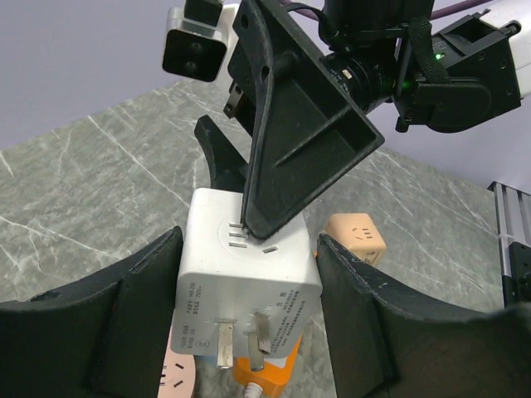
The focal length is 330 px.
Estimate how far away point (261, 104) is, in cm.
15.5
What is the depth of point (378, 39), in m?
0.225
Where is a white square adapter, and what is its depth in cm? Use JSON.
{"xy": [247, 289], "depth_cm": 13.0}
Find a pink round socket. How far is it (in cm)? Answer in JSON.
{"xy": [177, 377], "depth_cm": 26.2}
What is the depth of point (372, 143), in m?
0.155
